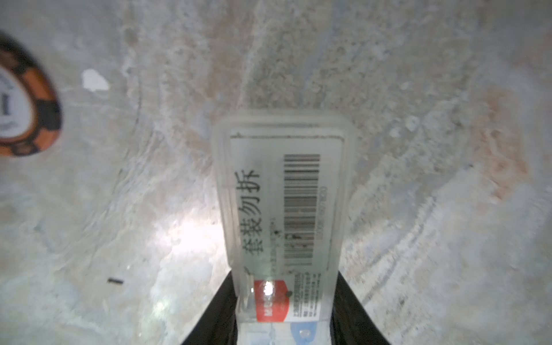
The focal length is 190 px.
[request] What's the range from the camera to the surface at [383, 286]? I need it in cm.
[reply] 11.9 cm
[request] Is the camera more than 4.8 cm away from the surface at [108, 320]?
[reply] Yes
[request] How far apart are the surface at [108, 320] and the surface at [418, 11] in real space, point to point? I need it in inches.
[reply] 8.1 in
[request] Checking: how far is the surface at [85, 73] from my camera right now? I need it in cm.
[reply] 6.6 cm
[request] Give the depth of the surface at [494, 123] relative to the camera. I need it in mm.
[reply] 85 mm
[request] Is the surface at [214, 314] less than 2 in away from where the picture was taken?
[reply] No
